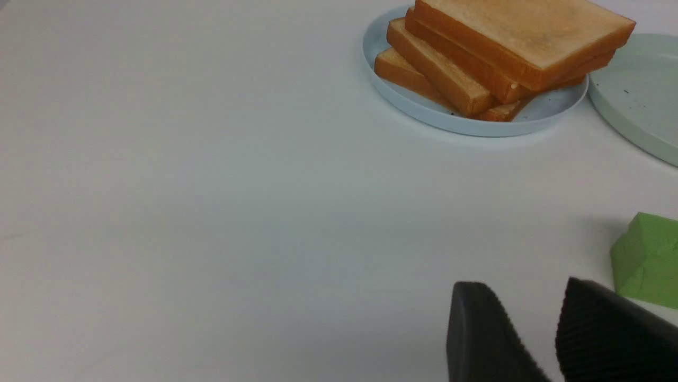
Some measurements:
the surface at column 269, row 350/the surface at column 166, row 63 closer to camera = surface at column 269, row 350
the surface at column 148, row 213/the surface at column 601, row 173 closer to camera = surface at column 148, row 213
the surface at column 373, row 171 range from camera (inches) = 12.6
